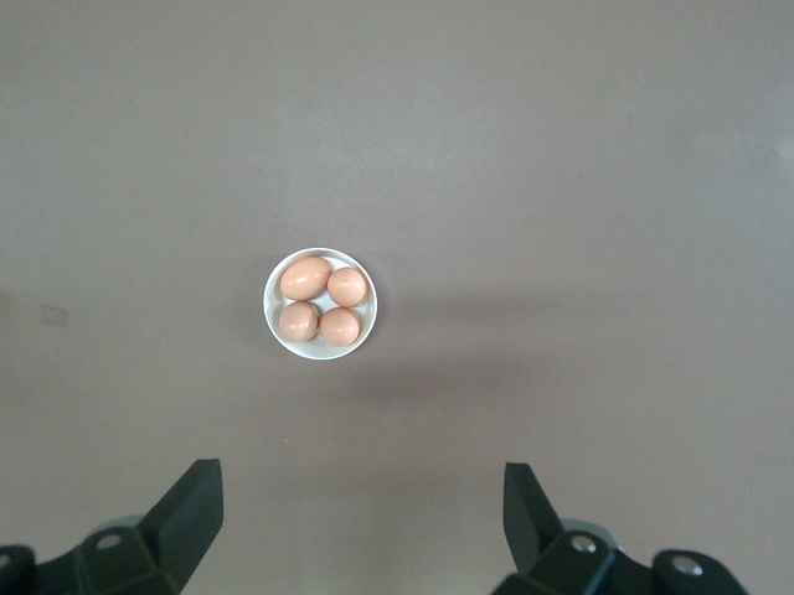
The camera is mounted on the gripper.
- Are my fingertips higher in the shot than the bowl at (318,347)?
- No.
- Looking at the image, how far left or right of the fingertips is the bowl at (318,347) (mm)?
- Left 74 mm.
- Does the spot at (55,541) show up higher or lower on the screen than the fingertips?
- Lower.
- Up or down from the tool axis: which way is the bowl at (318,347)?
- Down.
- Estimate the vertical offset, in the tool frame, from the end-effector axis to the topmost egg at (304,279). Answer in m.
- Up 0.041 m.
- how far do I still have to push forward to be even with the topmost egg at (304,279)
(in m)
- ~0.349 m.
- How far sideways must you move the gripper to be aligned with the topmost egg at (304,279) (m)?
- Left 0.086 m.
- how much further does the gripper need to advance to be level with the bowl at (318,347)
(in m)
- ~0.354 m.
